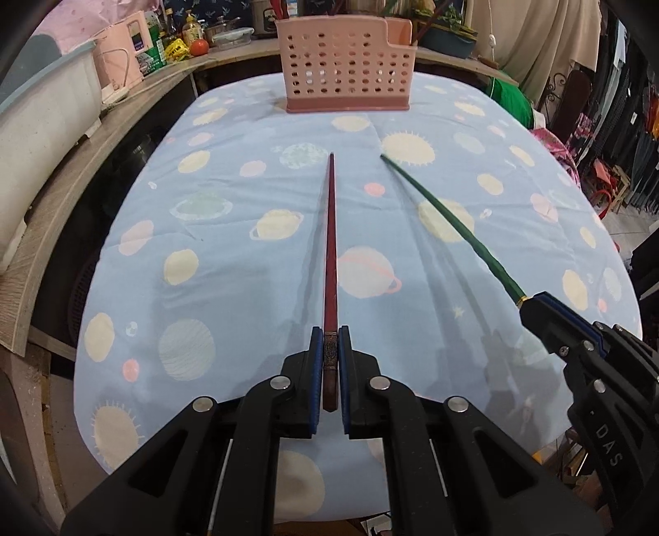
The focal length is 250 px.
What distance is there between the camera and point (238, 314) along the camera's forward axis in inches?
6.50

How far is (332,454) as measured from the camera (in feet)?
0.391

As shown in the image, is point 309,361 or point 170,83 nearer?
point 309,361

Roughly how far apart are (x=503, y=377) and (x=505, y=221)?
0.151m

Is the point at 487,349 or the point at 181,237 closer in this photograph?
the point at 487,349

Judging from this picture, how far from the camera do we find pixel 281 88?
379 millimetres

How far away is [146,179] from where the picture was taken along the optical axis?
25.2 cm

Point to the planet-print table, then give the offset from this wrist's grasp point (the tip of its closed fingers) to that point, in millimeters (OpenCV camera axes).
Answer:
(247, 268), offset (-62, -34, 53)

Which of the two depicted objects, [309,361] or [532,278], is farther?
[532,278]

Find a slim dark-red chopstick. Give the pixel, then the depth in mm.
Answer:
[330,256], 159 mm

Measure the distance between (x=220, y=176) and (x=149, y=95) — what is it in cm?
32.2

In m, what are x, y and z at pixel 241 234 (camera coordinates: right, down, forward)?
(-0.074, -0.028, 0.201)

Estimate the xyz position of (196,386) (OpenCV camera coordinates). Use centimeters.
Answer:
(-8.9, 7.9, 13.9)

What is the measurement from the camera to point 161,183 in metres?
0.244

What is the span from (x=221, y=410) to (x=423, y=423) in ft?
0.203

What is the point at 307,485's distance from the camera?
10.8 centimetres

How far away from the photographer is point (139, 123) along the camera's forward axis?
1.396 feet

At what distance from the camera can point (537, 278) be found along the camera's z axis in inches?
6.82

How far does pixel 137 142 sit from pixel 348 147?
0.557 metres
